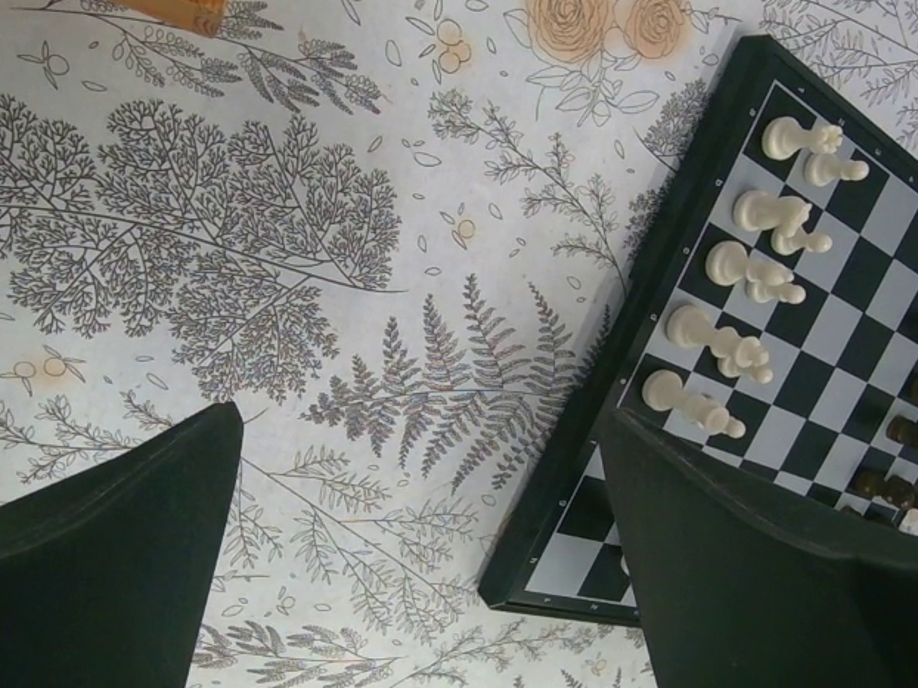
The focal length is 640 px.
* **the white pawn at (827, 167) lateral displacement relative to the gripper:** right: 17.8 centimetres
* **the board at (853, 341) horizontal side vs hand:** right
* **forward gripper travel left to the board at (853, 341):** 13.4 centimetres
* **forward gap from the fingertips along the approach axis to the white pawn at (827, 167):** 15.8 centimetres
